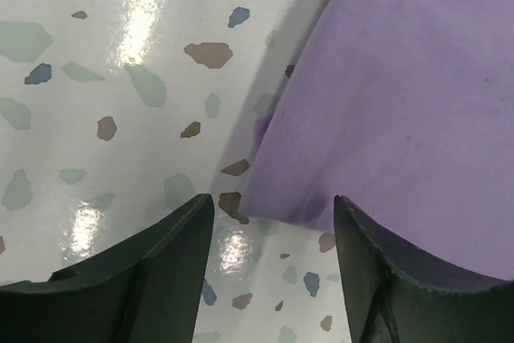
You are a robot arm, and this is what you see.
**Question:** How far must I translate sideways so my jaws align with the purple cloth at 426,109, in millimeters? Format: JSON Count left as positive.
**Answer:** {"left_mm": -77}

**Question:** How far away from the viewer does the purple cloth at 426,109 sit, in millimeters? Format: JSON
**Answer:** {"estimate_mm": 181}

